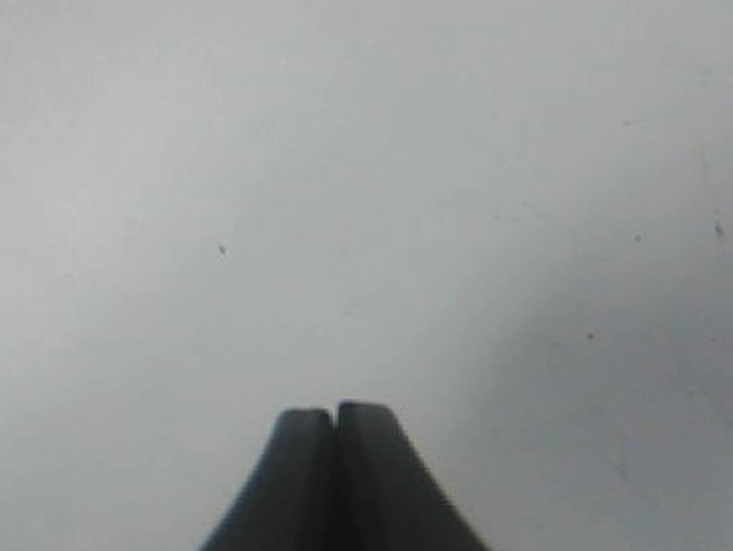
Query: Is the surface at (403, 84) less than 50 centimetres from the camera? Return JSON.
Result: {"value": true}
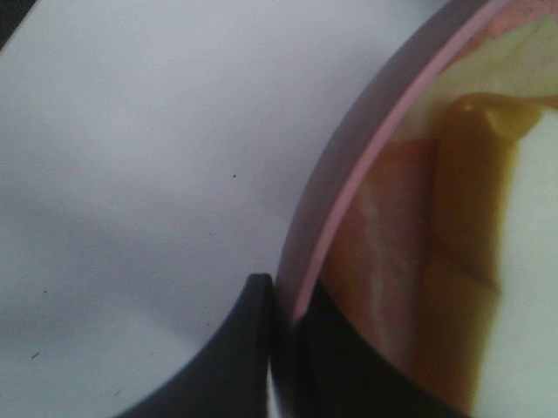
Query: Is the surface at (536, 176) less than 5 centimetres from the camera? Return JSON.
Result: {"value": false}
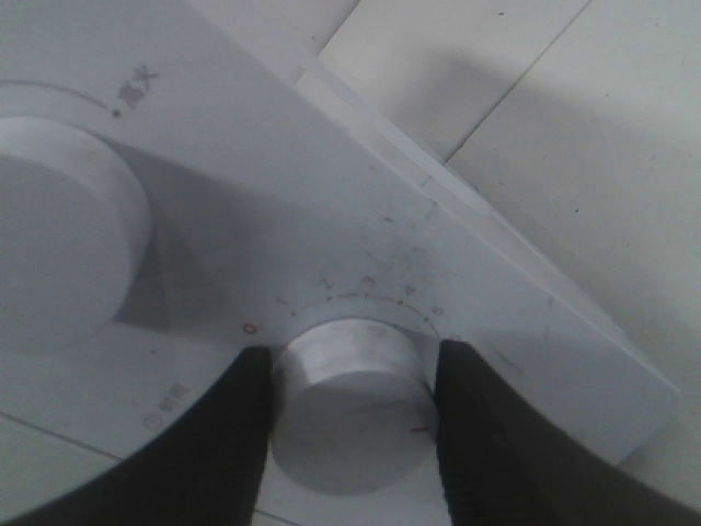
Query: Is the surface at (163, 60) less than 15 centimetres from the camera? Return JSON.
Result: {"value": true}
